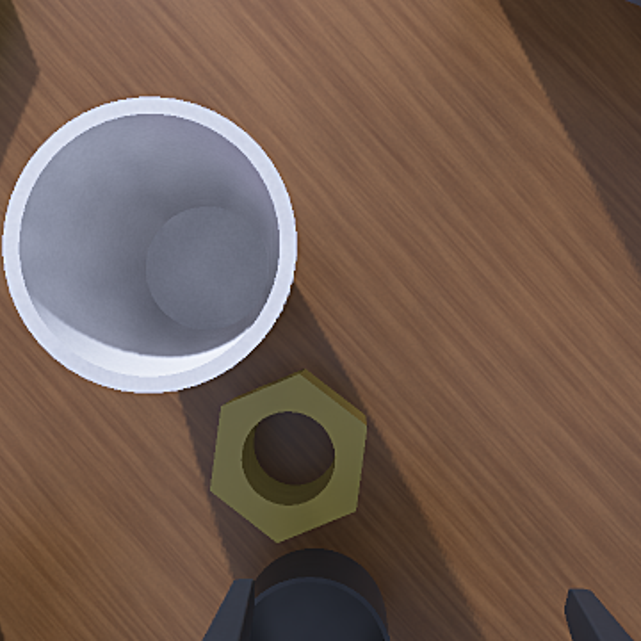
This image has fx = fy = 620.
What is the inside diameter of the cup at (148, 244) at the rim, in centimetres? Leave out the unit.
4.4

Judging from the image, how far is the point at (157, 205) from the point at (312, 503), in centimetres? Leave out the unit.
7.4

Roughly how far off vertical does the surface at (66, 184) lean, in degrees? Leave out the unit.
7

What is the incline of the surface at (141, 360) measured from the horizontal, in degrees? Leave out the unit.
82

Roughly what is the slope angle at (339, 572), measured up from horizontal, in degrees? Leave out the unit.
90

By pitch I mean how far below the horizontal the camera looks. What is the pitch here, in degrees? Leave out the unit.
87

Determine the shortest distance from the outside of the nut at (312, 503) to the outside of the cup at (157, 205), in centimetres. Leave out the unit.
1.1

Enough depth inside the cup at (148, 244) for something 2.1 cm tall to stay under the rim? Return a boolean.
True

